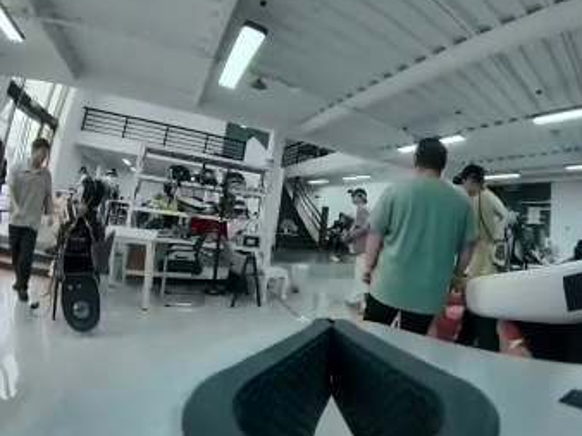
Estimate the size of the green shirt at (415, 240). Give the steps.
Physical size ≈ 76.4 cm
Endpoints: (385, 304), (444, 181)
Apparent size = √((444 − 385)² + (304 − 181)²) = 136 px
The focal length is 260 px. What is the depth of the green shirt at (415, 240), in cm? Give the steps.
Distance from the camera = focal length × physical size / apparent size = 260 × 76.4 / 136 = 146.1 cm
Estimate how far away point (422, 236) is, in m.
1.333
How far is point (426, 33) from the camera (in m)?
2.115
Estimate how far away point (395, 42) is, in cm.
230.3
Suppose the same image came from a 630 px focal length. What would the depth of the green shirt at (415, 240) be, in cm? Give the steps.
Distance from the camera = focal length × physical size / apparent size = 630 × 76.4 / 136 = 353.9 cm
